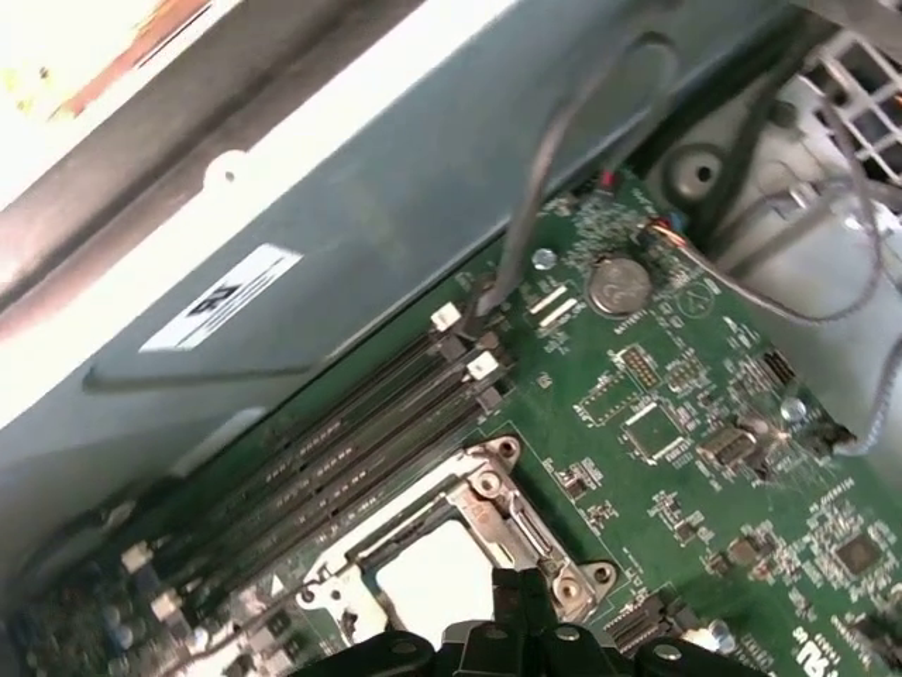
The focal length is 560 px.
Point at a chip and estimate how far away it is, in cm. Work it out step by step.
Pixel: (860, 553)
Opposite edges: (844, 565), (874, 543)
Size in the image = √((874 − 844)² + (565 − 543)²) = 37 px
Actual size ≈ 1.2 cm
Depth = focal length × actual size / size in the image = 560 × 1.2 / 37 = 18.2 cm
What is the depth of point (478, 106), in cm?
10.1
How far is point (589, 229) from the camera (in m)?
0.202
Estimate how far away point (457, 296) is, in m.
0.205
